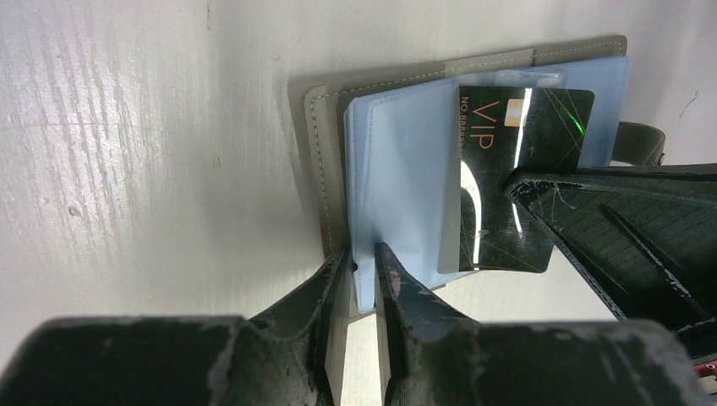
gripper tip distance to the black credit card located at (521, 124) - 8.2 cm.
